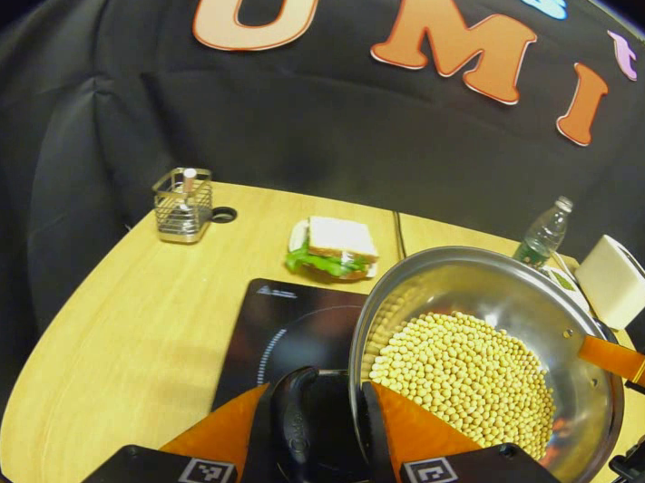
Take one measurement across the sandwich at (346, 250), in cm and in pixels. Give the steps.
True size ≈ 14.5 cm
Endpoints: (290, 241), (378, 255)
Size in pixels = √((378 − 290)² + (255 − 241)²) = 89 px
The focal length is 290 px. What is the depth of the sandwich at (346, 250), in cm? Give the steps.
Distance from the camera = focal length × true size / size in pixels = 290 × 14.5 / 89 = 47.2 cm
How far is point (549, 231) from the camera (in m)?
0.380
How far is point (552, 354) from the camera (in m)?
0.208
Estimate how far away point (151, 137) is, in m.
0.593
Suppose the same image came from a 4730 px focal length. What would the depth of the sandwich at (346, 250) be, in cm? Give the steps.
Distance from the camera = focal length × true size / size in pixels = 4730 × 14.5 / 89 = 770.6 cm
